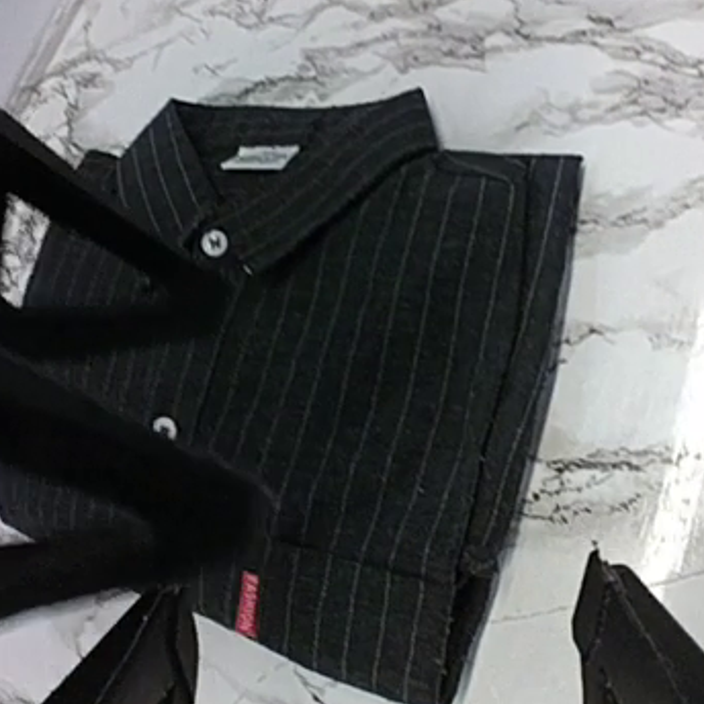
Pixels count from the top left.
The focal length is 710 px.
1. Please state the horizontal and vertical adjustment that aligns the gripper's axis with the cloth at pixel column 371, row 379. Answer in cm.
right: 0.3, then down: 5.7
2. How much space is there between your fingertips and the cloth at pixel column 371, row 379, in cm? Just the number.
15.5
